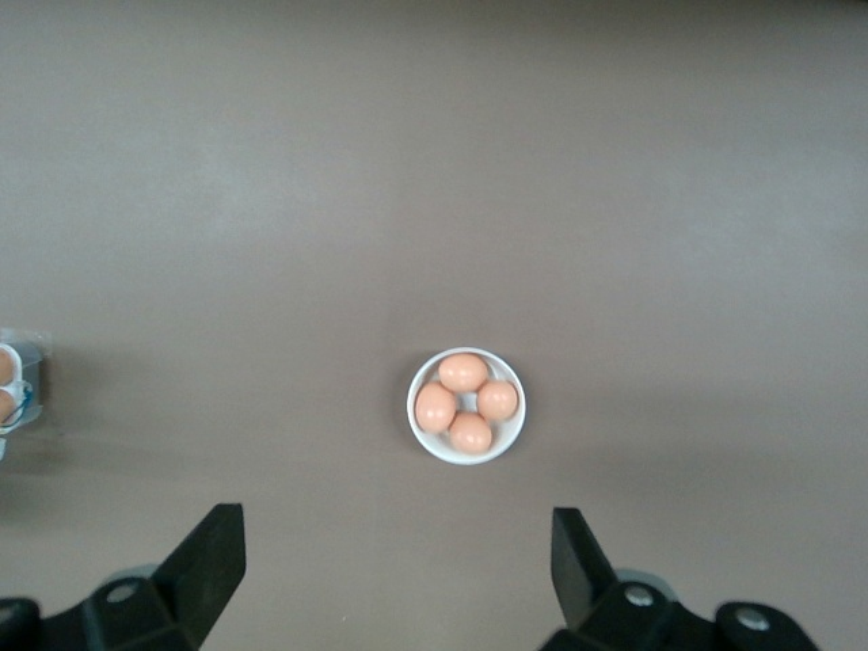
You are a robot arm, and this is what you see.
TCP advance needed to reach the white bowl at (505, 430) ... 36.9 cm.
the brown egg at (468, 433) L-R distance from jaws ... Right by 4.6 cm.
TCP advance needed to reach the brown egg at (468, 433) ... 35.6 cm.
side offset from the gripper to the white bowl ... Right by 8.4 cm.
